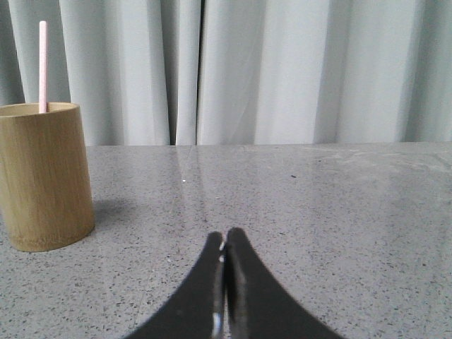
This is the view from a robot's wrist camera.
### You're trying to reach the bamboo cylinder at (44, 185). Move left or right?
The bamboo cylinder at (44, 185)? left.

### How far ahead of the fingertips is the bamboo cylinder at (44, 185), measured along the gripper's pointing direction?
Close to 183 mm.

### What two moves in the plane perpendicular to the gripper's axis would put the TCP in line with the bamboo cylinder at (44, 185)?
Move the gripper 162 mm left and 57 mm down.

